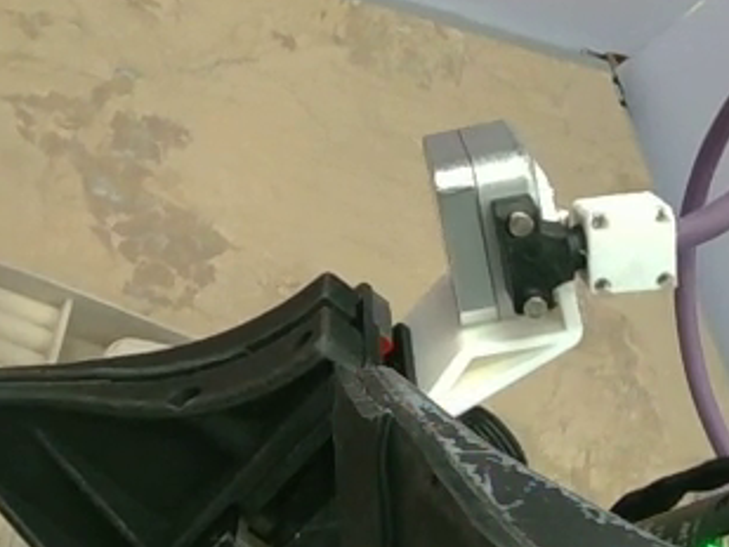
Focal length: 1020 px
As for the point at (213, 149) and the point at (628, 401), the farther away is the point at (628, 401).
As for the point at (128, 272) and the point at (340, 178), the farther away is the point at (340, 178).
As for the point at (720, 43) and the point at (95, 468), the farther away is the point at (720, 43).
Measured point to point, the point at (220, 484) and the point at (340, 178) are 53 centimeters apart.
In camera coordinates, the point at (220, 484) has a depth of 25 centimeters.
The real-world distance between the point at (213, 149) and the point at (628, 401) is approximately 38 centimeters.
